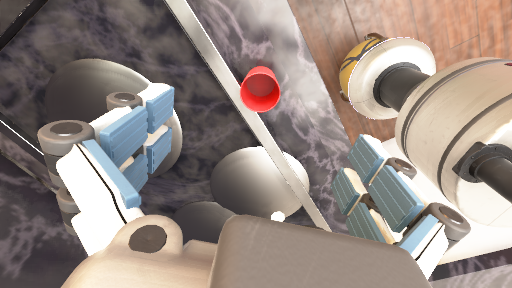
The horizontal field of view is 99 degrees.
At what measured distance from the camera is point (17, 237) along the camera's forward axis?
1.765ft

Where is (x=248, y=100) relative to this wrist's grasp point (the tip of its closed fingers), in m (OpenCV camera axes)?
(-0.018, -0.083, 0.273)

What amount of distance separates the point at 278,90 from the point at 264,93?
2.76 inches

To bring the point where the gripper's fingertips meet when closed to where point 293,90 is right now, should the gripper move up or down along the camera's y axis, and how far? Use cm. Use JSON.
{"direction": "up", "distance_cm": 11.2}

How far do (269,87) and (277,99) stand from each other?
0.228 feet

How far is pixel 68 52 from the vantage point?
418mm

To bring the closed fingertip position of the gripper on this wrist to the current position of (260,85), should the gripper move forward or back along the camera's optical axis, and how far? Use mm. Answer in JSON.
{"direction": "forward", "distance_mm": 302}

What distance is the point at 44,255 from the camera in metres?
0.566

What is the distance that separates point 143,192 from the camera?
59.8cm

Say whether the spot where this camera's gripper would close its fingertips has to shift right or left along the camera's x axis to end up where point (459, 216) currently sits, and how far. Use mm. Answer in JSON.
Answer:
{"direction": "right", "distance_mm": 78}

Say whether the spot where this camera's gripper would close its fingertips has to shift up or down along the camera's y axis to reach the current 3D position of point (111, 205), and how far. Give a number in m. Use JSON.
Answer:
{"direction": "down", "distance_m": 0.018}

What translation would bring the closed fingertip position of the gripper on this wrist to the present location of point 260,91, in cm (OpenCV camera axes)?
(0.6, -10.9, 30.8)

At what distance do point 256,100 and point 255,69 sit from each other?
6.2 cm

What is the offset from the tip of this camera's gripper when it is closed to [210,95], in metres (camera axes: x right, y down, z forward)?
(-0.097, -0.099, 0.301)

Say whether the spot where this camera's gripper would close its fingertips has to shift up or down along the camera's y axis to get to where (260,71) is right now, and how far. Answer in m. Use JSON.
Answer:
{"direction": "up", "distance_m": 0.124}

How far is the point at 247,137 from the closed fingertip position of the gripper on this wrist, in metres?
0.349

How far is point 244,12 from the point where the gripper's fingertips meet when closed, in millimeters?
341

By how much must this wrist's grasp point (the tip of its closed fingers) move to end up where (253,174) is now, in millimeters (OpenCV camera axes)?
(-10, 76, 389)

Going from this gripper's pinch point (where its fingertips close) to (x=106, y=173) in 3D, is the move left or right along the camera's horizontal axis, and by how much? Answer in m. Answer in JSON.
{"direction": "left", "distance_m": 0.047}

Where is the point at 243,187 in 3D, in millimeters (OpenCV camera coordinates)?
(-32, 112, 562)
